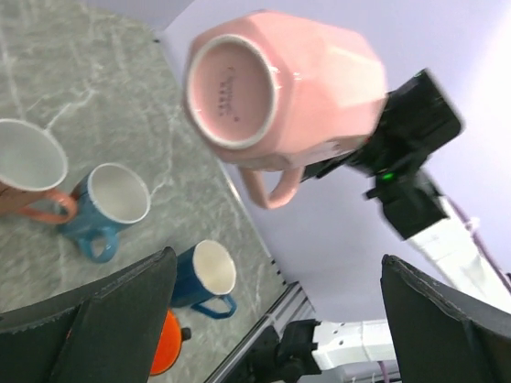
Counting the pale pink cup and the orange mug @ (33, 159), how many lie further left in the image than the orange mug: none or one?
None
If the robot visits the pale pink cup first and then the orange mug, which way does it travel between them, left or right?
Left
Pulled directly away from the camera, would the orange mug lead the way ahead of the pale pink cup?
Yes
Is `depth(the orange mug) - depth(the pale pink cup)` negative or positive?
Positive
